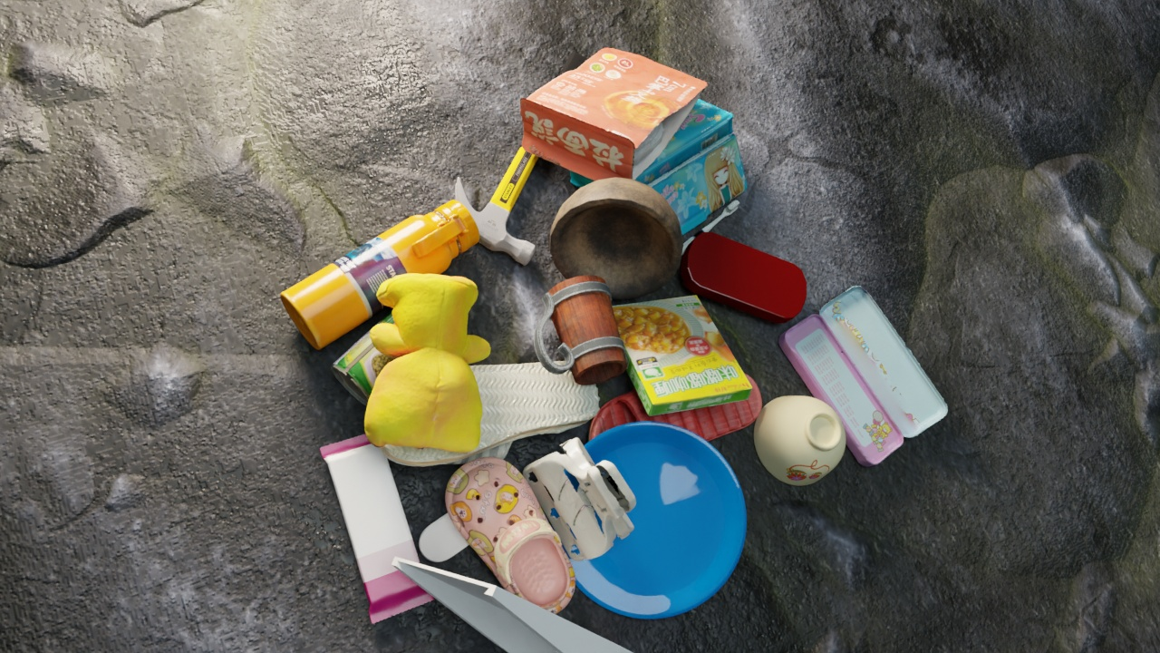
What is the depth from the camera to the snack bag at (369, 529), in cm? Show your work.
Edge pixels: (346, 439), (402, 612)
True span across the view ≈ 19.9 cm
Span in the image = √((402 - 346)² + (612 - 439)²) = 182 px
Focal length ≈ 830 px
Depth = focal length × true span / span in the image = 830 × 19.9 / 182 = 90.8 cm
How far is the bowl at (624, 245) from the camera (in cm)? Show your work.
Edge pixels: (549, 238), (683, 238)
True span across the view ≈ 16.4 cm
Span in the image = 683 - 549 = 134 px
Depth = focal length × true span / span in the image = 830 × 16.4 / 134 = 101.6 cm
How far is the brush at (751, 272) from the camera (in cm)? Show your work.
Edge pixels: (682, 254), (805, 301)
True span across the view ≈ 17.5 cm
Span in the image = √((805 - 682)² + (301 - 254)²) = 132 px
Depth = focal length × true span / span in the image = 830 × 17.5 / 132 = 110.0 cm
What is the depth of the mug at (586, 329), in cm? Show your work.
Edge pixels: (581, 275), (581, 385)
True span across the view ≈ 13.0 cm
Span in the image = 385 - 275 = 110 px
Depth = focal length × true span / span in the image = 830 × 13.0 / 110 = 98.1 cm
